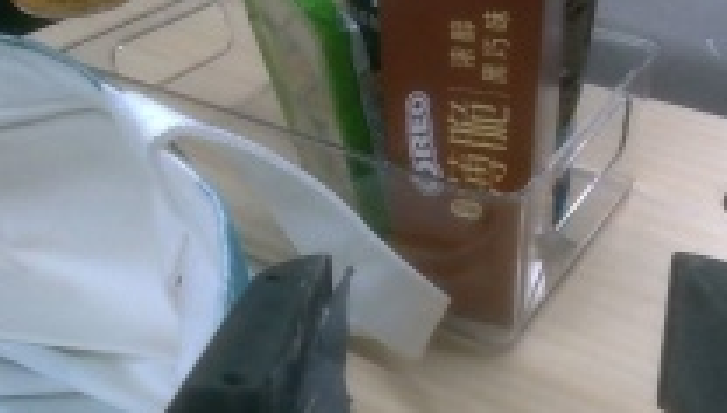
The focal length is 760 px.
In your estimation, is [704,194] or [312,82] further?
[704,194]

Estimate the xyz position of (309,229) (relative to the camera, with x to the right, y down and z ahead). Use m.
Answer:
(-0.014, 0.006, 0.204)

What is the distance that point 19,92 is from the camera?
24.6cm

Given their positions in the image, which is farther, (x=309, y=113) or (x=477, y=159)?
(x=309, y=113)

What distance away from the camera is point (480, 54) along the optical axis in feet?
0.802

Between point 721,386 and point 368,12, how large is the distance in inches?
8.16

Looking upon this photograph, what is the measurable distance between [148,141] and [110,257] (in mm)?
162

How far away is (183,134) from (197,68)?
0.384 meters

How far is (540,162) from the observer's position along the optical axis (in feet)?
0.877

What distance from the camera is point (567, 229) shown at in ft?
1.172

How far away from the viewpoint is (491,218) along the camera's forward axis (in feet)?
0.893

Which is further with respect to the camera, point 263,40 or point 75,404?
point 263,40

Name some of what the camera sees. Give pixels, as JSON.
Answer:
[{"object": "clear tray", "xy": [578, 190]}]

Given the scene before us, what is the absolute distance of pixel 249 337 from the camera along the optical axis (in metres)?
0.081

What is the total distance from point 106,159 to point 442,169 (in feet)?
0.390

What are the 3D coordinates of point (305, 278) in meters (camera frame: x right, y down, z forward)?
(-0.007, 0.009, 0.095)

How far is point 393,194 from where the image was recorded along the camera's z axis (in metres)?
0.290

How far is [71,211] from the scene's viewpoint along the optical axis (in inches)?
12.66
